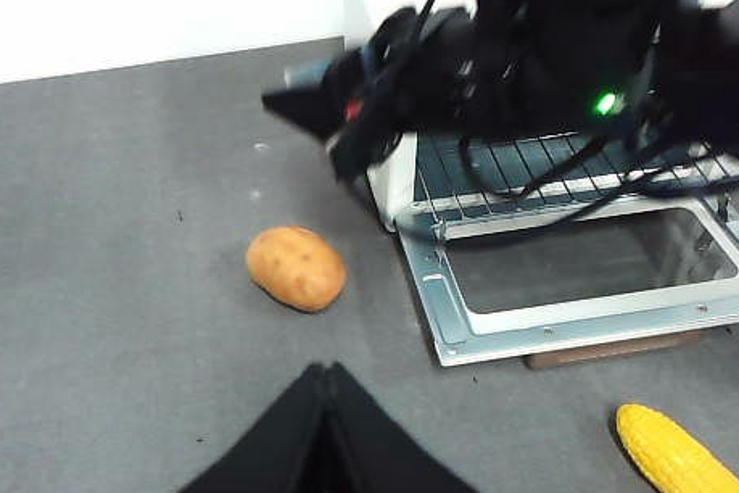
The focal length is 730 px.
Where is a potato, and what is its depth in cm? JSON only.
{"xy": [292, 261], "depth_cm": 59.7}
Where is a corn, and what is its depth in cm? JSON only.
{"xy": [686, 472], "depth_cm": 48.0}
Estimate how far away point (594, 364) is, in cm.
58.1
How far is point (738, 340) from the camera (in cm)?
59.0
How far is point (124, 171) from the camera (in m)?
0.760
